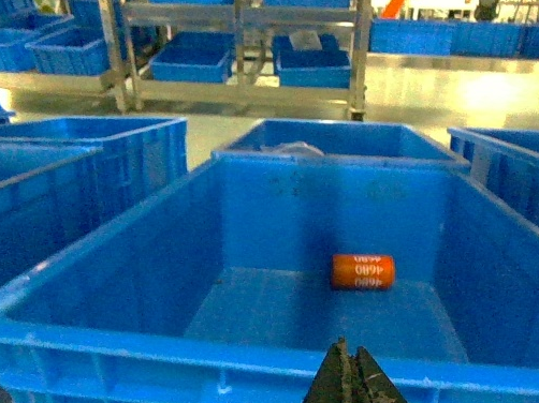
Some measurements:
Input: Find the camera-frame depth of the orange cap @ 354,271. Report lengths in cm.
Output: 53.8 centimetres
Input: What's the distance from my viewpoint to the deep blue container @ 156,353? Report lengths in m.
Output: 0.166 metres
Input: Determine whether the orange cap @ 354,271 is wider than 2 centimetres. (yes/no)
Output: yes
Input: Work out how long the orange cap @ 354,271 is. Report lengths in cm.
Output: 7.9 centimetres
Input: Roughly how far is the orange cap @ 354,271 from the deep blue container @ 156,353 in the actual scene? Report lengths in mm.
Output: 393 millimetres
